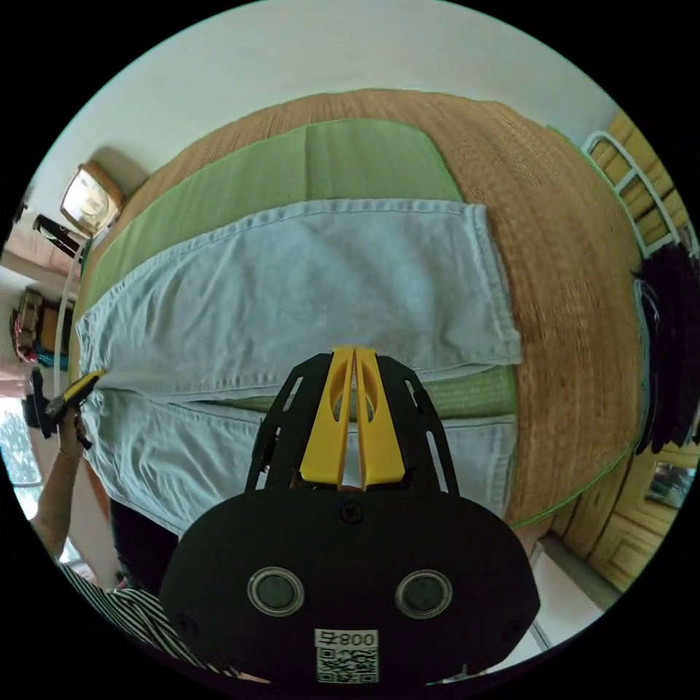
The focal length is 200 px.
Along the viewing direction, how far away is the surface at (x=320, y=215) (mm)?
~238 mm
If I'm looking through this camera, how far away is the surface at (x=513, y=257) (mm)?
~212 mm
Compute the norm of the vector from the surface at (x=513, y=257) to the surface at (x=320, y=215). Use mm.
~277 mm
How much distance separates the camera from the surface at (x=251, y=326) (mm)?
~237 mm
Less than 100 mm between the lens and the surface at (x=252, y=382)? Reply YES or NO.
NO
